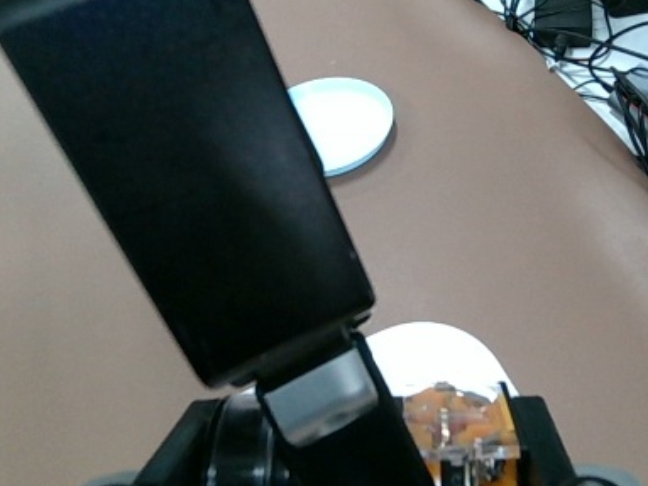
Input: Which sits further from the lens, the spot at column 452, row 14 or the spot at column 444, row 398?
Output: The spot at column 452, row 14
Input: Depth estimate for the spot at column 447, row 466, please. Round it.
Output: 13 cm
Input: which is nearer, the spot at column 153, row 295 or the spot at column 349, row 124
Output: The spot at column 153, row 295
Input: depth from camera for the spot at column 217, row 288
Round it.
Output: 10 cm
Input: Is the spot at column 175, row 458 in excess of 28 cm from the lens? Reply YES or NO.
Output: NO
